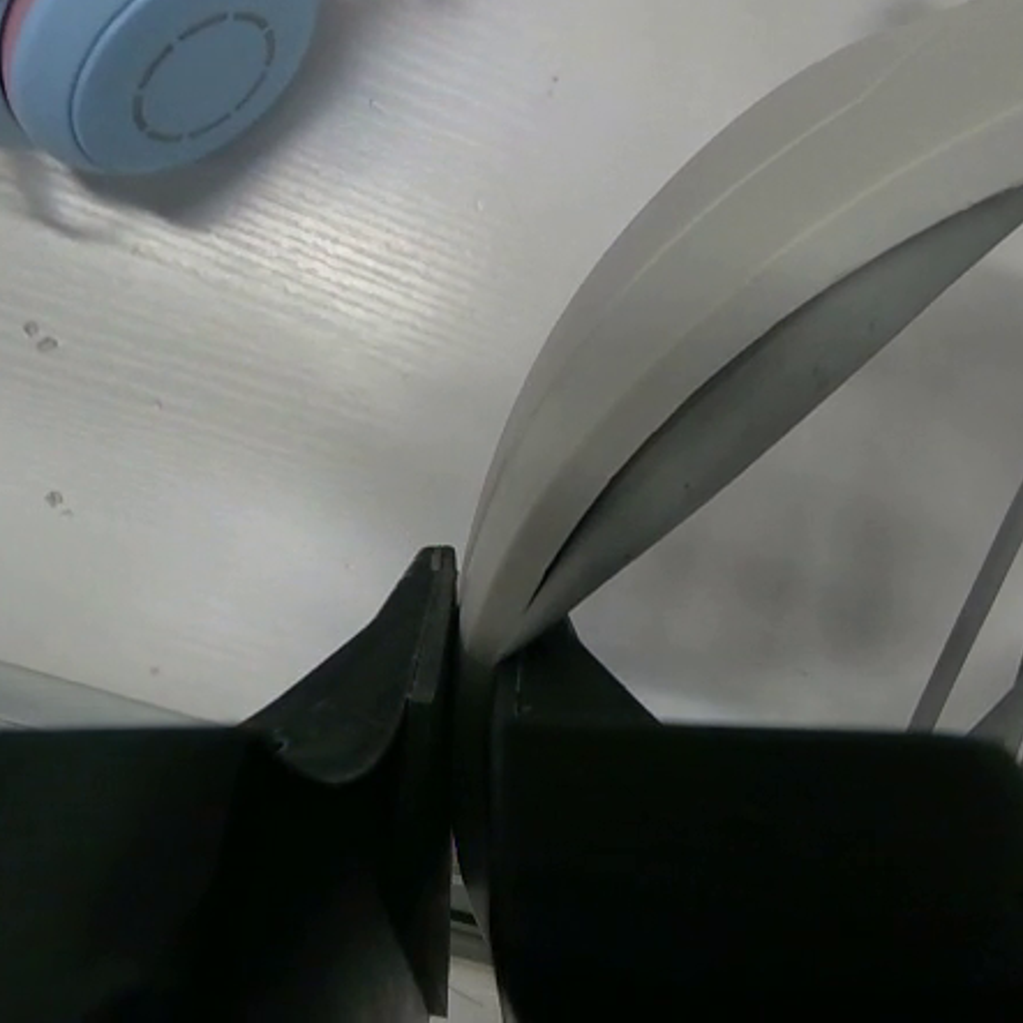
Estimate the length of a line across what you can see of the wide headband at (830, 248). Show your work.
Real size: about 2.8 cm
Endpoints: (739, 118), (892, 335)
Apparent size = sqrt((892 - 739)^2 + (335 - 118)^2) = 266 px
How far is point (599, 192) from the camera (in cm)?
23.3
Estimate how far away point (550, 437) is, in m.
0.09
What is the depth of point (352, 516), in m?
0.24
